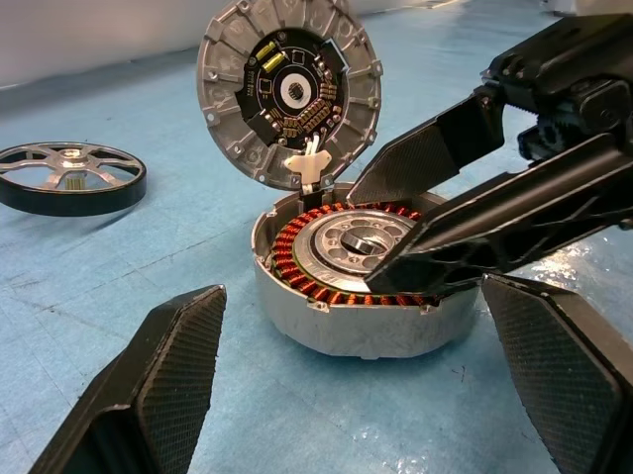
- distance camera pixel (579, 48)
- Pixel (579, 48) sits about 12.4 centimeters away.
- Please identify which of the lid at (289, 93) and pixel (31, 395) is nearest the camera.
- Pixel (31, 395) is closer.
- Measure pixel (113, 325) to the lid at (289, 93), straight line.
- It comes to 13.1 centimeters.
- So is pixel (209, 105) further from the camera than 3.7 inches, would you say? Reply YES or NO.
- YES
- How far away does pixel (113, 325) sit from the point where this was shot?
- Maybe 17.1 centimeters.
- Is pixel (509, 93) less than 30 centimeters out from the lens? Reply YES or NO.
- YES
